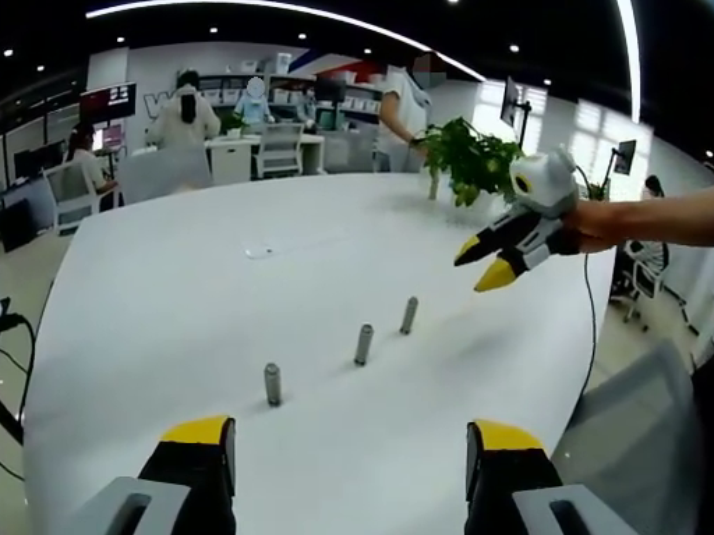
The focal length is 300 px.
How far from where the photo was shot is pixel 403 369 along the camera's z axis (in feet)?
1.13

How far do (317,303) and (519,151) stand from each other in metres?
0.73

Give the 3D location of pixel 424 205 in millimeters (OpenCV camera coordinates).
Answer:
(242, -225, 1030)

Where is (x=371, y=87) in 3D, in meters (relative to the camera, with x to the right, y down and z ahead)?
(0.295, -3.703, 5.228)

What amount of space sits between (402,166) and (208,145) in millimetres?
2015

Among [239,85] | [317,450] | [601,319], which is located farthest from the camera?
[239,85]

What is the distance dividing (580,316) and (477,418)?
1.373 ft

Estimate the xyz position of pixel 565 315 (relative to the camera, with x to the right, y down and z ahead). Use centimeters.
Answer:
(43.5, 9.2, 49.9)

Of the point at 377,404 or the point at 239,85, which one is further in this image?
the point at 239,85

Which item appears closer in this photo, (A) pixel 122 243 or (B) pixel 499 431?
(B) pixel 499 431

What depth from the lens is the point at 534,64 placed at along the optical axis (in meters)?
3.67

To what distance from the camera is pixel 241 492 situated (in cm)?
18.6

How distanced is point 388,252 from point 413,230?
0.595 feet

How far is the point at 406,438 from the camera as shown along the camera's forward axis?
0.26m

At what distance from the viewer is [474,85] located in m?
5.17

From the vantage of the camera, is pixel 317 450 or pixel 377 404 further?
pixel 377 404

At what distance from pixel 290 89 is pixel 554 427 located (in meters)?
6.21

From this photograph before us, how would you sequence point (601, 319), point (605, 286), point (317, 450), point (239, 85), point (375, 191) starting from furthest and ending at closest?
point (239, 85) → point (375, 191) → point (605, 286) → point (601, 319) → point (317, 450)

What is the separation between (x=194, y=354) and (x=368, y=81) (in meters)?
6.75

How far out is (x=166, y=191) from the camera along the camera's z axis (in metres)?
1.03

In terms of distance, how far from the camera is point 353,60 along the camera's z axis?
5.37 metres

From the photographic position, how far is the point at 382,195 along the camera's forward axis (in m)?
1.06

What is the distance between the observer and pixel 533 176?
0.28m
